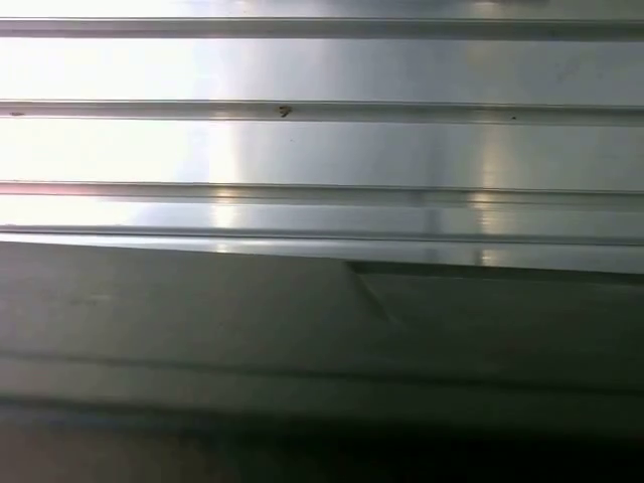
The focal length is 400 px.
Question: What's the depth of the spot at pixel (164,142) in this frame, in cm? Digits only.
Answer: 19.6

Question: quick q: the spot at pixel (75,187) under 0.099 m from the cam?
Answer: no

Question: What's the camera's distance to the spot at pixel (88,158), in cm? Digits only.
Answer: 20.1

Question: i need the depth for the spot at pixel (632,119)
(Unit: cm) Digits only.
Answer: 18.4

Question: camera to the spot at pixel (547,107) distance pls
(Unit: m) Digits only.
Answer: 0.187

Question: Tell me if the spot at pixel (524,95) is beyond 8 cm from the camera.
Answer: yes

